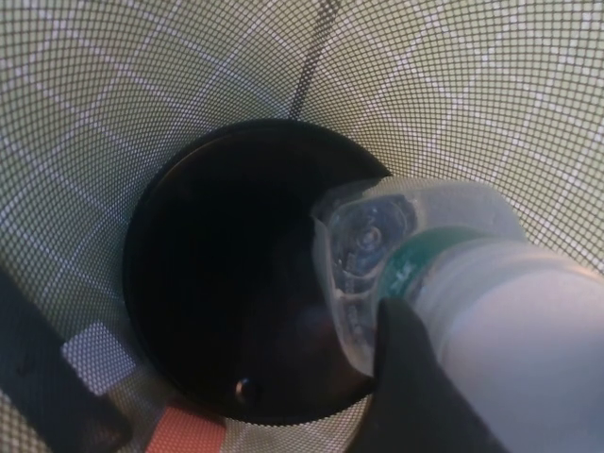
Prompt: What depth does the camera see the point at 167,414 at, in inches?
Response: 12.9 inches

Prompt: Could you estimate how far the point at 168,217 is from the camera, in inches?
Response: 12.8 inches

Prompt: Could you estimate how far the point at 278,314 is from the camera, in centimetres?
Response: 34.2 centimetres

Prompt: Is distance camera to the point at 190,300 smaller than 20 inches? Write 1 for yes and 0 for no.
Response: 1

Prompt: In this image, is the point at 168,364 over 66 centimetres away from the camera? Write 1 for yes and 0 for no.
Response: 0

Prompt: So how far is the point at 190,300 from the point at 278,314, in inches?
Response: 2.1 inches

